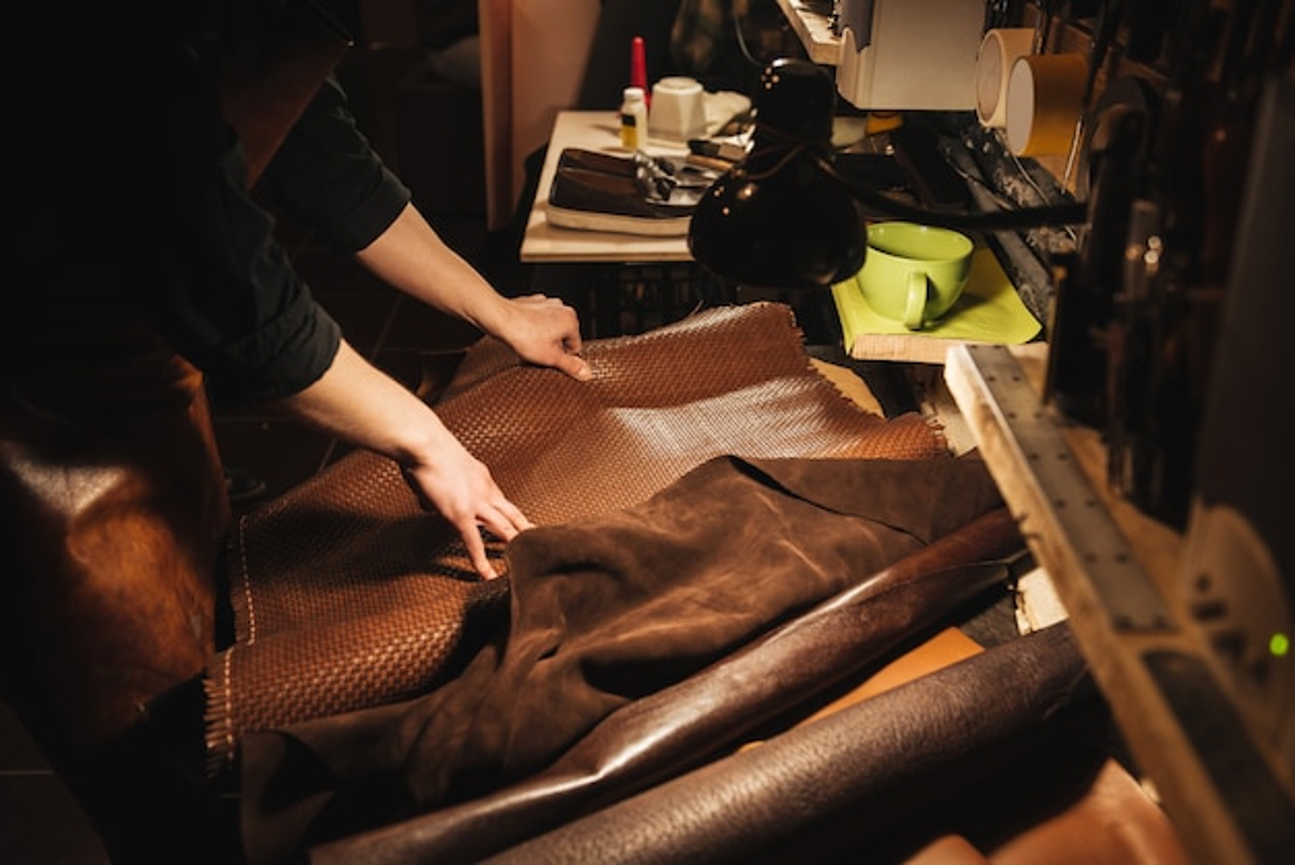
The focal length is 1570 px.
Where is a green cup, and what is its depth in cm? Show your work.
Pixel: (915, 272)
Edges: (861, 288), (973, 249)
Size in pixels = √((973 − 861)² + (288 − 249)²) = 119 px
Physical size ≈ 12.0 cm
Depth = focal length × physical size / size in pixels = 1570 × 12.0 / 119 = 158.3 cm
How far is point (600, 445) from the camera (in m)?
1.47
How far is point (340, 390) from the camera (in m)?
1.26
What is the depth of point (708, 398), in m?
1.56
